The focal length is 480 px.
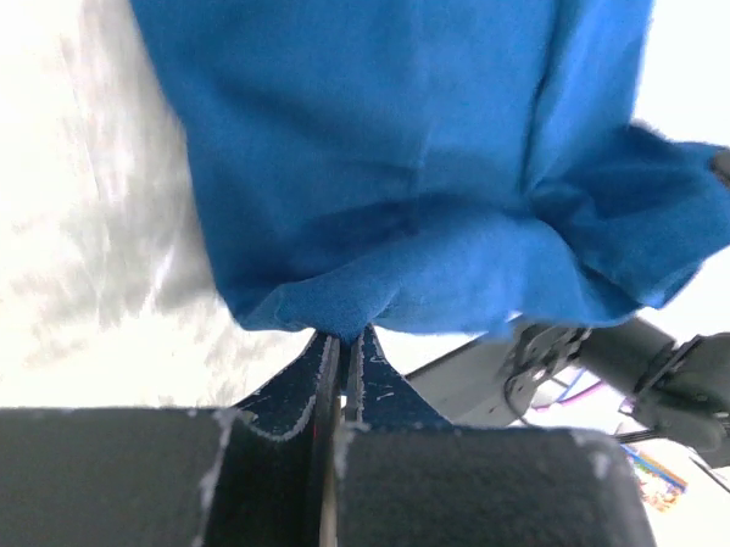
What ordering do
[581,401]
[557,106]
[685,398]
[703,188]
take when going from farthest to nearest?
[581,401], [685,398], [557,106], [703,188]

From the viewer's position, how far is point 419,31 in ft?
0.547

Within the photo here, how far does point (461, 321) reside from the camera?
16.9cm

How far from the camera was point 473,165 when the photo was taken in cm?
21.3

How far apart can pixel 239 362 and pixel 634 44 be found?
9.74 inches

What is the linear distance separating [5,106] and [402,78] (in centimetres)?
11.7

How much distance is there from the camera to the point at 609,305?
0.676 feet

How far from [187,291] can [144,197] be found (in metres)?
0.037

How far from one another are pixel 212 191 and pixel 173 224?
1.6cm

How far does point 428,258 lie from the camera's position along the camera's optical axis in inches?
6.02

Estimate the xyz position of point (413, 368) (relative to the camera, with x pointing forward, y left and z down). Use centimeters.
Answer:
(28.0, -2.9, 5.6)

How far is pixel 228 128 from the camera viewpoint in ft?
0.460

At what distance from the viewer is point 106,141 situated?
0.418ft

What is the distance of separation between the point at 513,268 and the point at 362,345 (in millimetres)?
83

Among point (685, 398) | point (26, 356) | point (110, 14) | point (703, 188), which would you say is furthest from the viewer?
point (685, 398)

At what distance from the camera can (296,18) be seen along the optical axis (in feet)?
0.455

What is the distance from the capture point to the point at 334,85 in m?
0.154

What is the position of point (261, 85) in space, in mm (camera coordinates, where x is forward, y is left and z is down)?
(141, 31, -56)

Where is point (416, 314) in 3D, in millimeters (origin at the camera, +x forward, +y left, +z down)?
(156, -17, 14)

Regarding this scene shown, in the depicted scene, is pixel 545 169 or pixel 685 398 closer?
pixel 545 169

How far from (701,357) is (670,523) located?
1.706 feet

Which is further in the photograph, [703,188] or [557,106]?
[557,106]

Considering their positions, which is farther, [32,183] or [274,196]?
[274,196]
